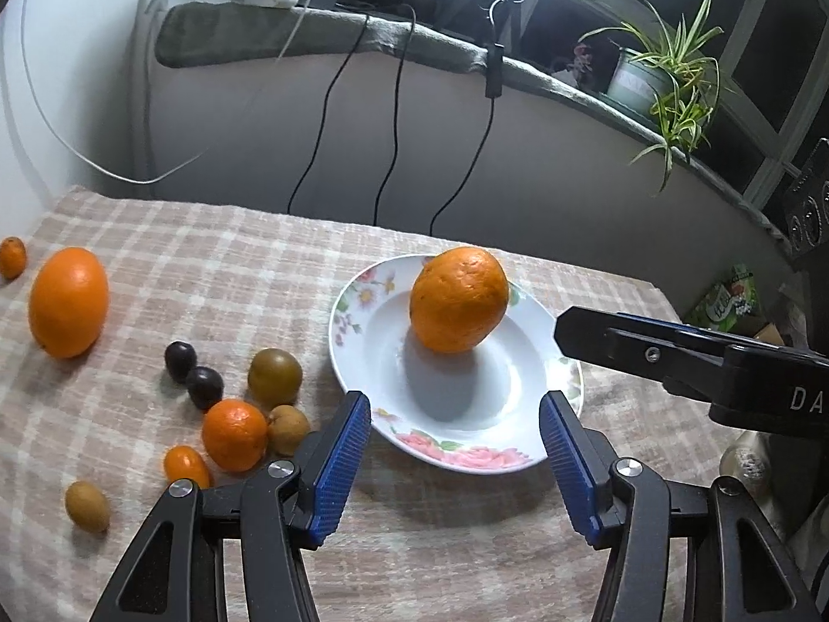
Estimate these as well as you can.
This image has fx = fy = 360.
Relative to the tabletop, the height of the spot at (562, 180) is six centimetres.
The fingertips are nine centimetres off the tabletop.
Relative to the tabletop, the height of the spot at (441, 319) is five centimetres.
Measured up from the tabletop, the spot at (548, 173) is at seven centimetres.
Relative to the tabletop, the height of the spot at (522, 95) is sixteen centimetres.
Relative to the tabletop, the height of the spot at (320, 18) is nineteen centimetres.
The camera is twenty centimetres above the tabletop.
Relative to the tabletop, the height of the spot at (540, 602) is zero centimetres.
